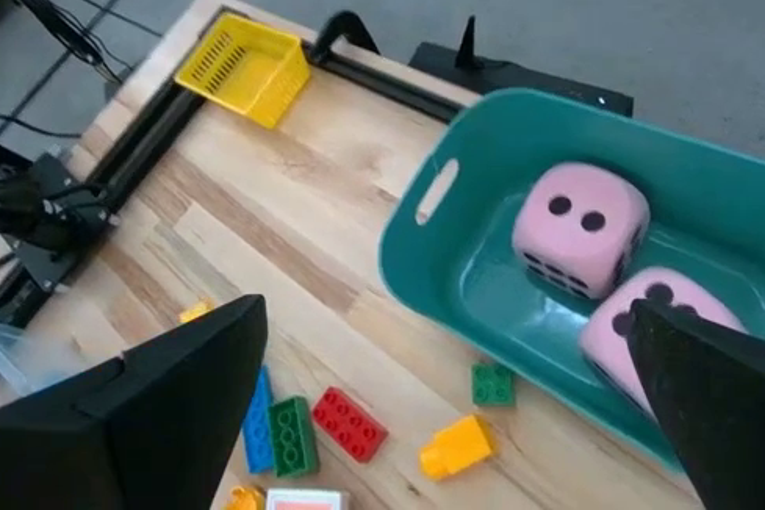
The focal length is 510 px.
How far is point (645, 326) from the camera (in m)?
0.100
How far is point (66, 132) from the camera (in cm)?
217.6
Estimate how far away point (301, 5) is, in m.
2.097
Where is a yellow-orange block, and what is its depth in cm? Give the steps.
Position in the image: (459, 448)
Endpoints: (421, 466), (488, 430)
Span in pixels = √((488 − 421)² + (466 − 430)²) = 76 px
True span ≈ 6.1 cm
Depth = focal length × true span ÷ span in pixels = 510 × 6.1 ÷ 76 = 40.9 cm
